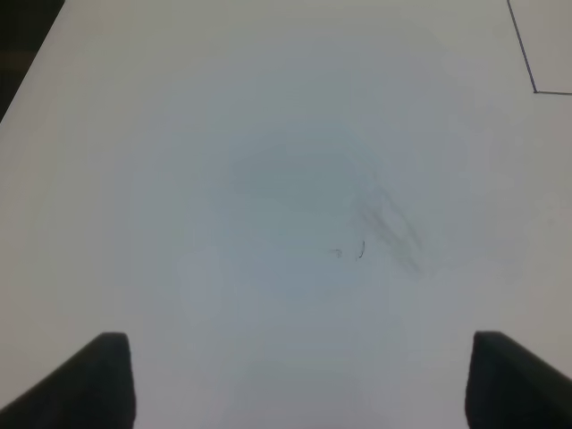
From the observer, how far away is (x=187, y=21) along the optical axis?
1.798 feet

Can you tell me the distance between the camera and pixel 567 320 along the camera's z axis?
0.36 metres

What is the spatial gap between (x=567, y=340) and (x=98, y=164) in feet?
1.20

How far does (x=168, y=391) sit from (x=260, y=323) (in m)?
0.07

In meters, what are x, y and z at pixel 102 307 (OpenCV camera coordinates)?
(-0.124, 0.066, 0.373)

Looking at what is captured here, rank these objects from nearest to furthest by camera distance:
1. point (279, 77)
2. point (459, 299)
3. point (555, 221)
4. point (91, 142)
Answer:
point (459, 299), point (555, 221), point (91, 142), point (279, 77)

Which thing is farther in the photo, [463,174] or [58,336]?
[463,174]

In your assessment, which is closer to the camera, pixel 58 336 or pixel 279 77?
pixel 58 336

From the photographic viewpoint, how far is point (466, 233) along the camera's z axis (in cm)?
40.3

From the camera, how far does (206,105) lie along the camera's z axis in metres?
0.48

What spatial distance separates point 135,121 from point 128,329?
0.624 ft

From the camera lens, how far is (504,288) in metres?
0.38

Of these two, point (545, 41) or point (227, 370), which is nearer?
point (227, 370)

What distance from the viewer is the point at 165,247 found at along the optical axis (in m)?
0.40

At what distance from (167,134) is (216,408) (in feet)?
0.76

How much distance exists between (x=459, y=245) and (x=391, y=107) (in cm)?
14.4

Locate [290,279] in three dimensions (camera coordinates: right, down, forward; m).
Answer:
(0.004, 0.048, 0.383)

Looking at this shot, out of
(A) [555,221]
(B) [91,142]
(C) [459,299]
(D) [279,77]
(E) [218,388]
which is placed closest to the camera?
(E) [218,388]

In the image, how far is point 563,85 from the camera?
489mm

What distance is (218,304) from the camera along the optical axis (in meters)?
0.37

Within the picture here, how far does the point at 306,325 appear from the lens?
364mm

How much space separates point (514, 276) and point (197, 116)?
0.931ft

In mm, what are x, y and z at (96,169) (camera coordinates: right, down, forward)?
(-153, -34, 441)
